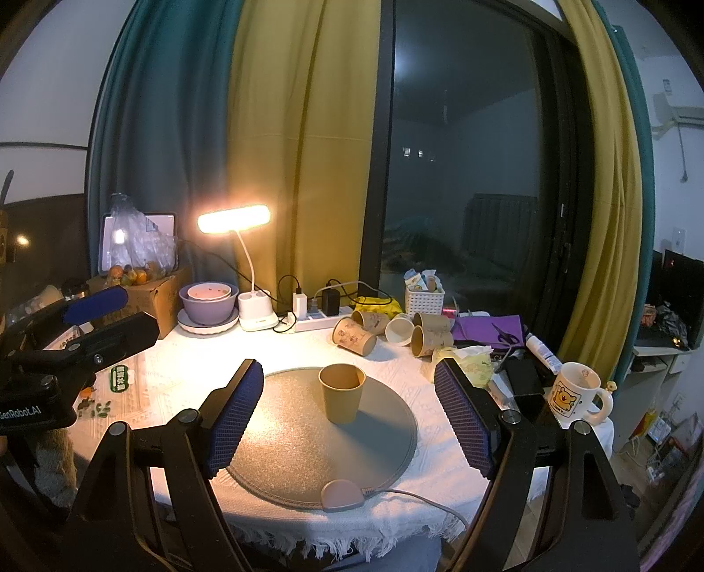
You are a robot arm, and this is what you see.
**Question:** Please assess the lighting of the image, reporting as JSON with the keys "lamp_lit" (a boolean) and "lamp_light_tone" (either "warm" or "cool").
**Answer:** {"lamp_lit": true, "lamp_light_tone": "warm"}

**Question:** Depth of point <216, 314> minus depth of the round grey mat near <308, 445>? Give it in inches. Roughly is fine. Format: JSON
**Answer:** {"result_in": 11}

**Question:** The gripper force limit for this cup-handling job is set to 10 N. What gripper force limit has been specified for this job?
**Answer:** 10 N

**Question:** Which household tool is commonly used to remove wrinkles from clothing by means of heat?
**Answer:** A clothes iron

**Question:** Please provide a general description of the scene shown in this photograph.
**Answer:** The photograph shows a cluttered table covered with a white cloth in an indoor room, with black robotic grippers visible in the foreground. A cup stands on a round mat, while other cups, a lit lamp, a mug and various household items are arranged around it. Yellow and teal curtains hang beside a large dark window behind the table.

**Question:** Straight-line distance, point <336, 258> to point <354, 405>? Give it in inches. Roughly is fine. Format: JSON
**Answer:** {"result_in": 17}

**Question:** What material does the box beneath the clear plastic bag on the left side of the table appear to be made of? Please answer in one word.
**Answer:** Cardboard

